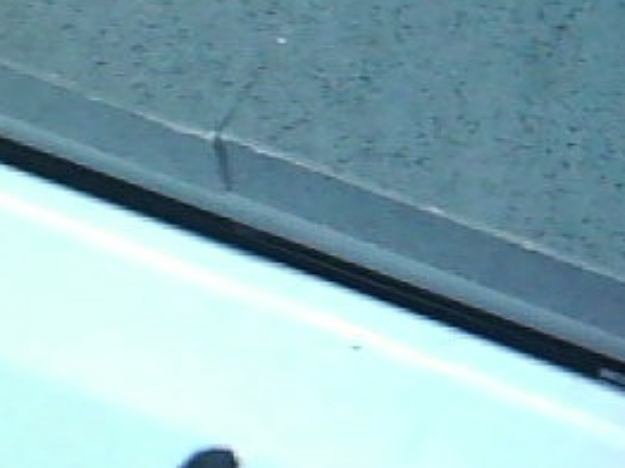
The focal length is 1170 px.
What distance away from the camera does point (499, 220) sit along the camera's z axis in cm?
45.9

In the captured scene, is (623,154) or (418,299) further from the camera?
(418,299)

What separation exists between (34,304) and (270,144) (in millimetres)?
147

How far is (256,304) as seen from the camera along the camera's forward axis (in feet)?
1.818

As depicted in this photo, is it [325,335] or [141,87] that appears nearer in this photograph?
[141,87]

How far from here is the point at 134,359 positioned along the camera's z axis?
0.540m

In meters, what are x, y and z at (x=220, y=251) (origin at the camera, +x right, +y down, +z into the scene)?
(-0.043, 0.008, 0.573)

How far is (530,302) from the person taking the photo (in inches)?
18.84

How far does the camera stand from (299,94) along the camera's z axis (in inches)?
19.75

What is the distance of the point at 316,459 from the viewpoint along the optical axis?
1.659 feet

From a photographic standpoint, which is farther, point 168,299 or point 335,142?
point 168,299

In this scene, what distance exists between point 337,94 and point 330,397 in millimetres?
133

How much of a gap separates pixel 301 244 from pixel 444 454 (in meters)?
0.124

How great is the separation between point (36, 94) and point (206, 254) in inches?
4.20

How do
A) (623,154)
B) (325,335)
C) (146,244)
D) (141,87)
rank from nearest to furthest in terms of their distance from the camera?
(623,154)
(141,87)
(325,335)
(146,244)

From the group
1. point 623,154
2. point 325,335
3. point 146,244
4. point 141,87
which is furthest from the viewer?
point 146,244

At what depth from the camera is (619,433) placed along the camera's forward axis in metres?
0.504

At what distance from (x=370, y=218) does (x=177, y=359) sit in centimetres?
11.6

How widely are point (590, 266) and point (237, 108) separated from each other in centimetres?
16.1

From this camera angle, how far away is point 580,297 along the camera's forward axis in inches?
18.14

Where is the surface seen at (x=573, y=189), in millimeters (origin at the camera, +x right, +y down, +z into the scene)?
(105, -18, 466)

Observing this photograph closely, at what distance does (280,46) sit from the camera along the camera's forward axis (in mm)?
517

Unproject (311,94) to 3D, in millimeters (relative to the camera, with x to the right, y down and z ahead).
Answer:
(0, -59, 501)
